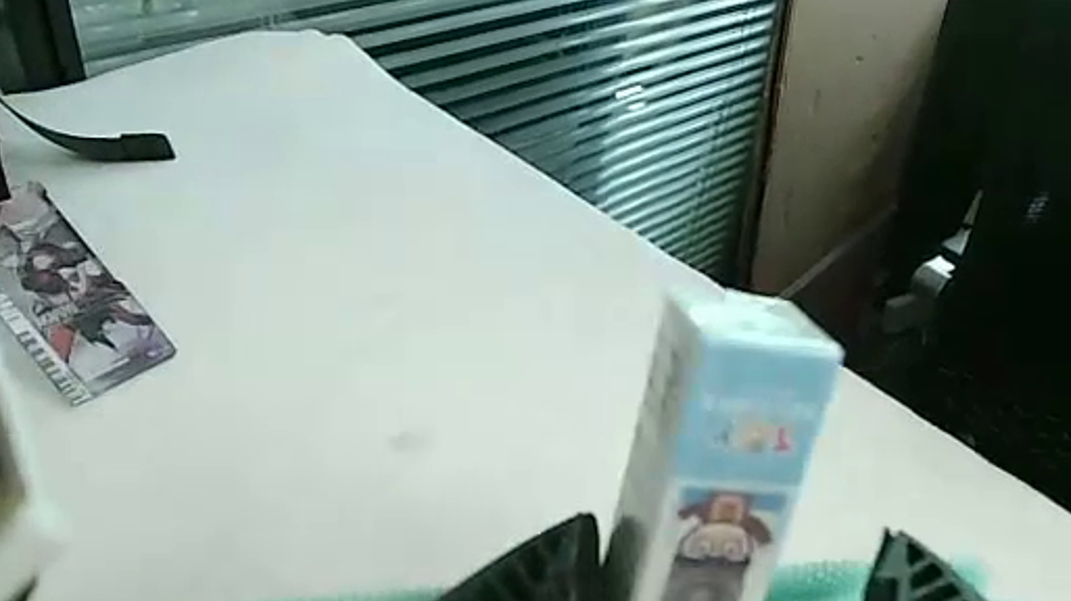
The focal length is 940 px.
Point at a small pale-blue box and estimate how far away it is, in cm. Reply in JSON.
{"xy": [727, 443], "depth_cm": 11.9}
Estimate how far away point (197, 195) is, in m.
0.501
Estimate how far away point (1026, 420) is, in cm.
73.4
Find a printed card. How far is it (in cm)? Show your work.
Pixel: (59, 297)
Edges: (15, 333), (101, 261)
Span in the image = √((101 - 15)² + (333 - 261)²) = 112 px
True span ≈ 5.0 cm
Depth = focal length · true span / span in the image = 940 · 5.0 / 112 = 42.0 cm
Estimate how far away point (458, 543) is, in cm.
37.6
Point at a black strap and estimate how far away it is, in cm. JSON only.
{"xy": [86, 145], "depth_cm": 50.2}
